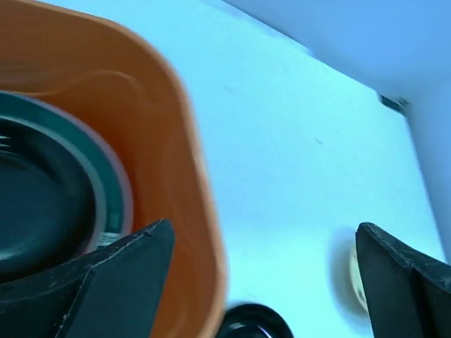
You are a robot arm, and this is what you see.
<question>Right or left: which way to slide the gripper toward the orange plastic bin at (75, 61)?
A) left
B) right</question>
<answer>A</answer>
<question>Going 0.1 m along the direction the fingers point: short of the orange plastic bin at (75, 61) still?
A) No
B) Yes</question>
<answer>B</answer>
